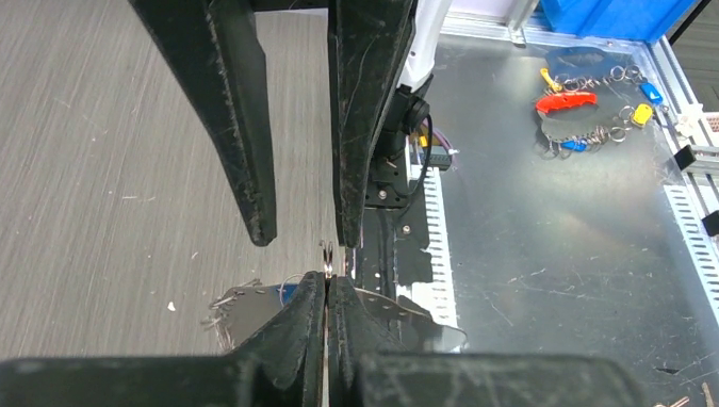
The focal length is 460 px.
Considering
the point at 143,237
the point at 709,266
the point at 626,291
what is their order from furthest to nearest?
the point at 709,266
the point at 626,291
the point at 143,237

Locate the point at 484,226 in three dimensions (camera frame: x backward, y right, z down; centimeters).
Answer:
(-60.4, 16.0, 3.0)

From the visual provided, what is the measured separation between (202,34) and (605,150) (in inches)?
28.78

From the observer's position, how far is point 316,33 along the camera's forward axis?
754mm

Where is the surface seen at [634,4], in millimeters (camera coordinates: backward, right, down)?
(-802, 455, -329)

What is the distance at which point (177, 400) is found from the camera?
3.1cm

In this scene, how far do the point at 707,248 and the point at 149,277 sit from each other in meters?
0.72

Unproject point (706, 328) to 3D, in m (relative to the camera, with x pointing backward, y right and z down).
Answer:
(-0.578, 0.424, 0.154)

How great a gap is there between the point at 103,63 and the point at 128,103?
0.292 ft

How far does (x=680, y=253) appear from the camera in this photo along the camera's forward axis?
0.63m

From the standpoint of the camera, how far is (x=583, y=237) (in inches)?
24.45

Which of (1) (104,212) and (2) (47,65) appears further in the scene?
(2) (47,65)

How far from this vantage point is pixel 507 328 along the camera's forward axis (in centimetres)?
53.5

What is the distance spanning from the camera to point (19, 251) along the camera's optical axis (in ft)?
1.60

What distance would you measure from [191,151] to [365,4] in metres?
0.54

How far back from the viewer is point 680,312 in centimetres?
58.4

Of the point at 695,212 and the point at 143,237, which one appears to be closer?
the point at 143,237

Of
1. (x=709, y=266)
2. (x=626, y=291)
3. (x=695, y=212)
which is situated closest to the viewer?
(x=626, y=291)

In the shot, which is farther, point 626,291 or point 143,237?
point 626,291

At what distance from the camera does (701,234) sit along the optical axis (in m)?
0.66

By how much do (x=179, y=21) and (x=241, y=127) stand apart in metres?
0.03

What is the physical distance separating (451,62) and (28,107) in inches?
24.46

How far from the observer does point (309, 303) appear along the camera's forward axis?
0.11m
